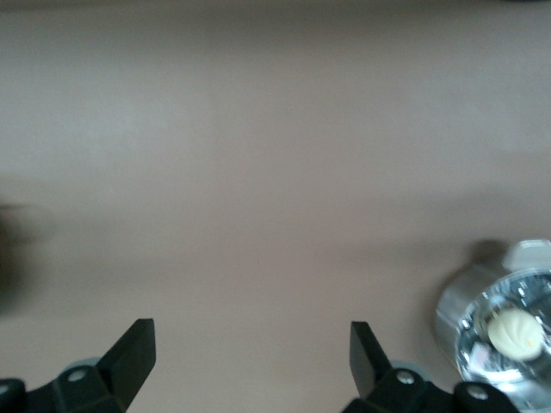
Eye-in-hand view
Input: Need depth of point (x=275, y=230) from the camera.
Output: Around 55.8cm.
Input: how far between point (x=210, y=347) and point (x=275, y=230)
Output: Around 25.0cm.
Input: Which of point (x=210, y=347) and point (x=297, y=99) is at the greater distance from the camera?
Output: Point (x=210, y=347).
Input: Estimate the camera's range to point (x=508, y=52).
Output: Around 50.1cm.
